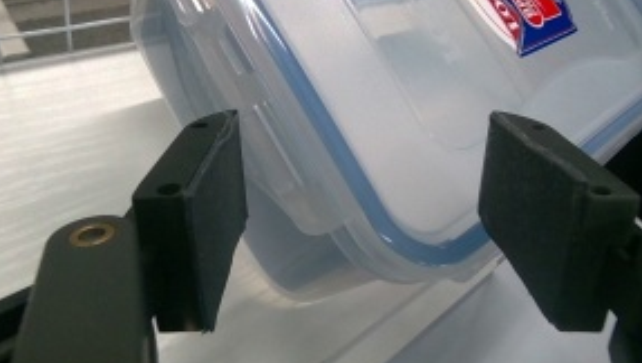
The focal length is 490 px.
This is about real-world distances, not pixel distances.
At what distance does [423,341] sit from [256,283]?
140mm

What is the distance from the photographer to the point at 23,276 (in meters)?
0.326

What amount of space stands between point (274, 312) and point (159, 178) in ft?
0.915

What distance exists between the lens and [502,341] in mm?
403

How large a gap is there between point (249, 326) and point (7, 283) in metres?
0.159

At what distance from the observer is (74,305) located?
0.202 ft

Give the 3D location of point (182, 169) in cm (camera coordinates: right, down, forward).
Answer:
(-2.5, -0.2, 8.8)

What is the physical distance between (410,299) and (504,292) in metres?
0.107

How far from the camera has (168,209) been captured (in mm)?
79

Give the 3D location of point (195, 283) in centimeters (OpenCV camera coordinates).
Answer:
(-2.1, 1.7, 8.2)

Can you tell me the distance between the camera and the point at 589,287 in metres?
0.084

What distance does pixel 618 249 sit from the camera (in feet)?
0.260

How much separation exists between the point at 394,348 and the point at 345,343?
3.8 centimetres

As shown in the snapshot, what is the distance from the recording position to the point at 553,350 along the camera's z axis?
413mm

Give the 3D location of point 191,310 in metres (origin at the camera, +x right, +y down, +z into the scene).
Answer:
(-0.022, 0.022, 0.084)

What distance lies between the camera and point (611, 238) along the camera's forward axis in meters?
0.079

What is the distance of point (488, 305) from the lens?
0.423 metres

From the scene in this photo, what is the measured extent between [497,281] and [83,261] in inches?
16.82
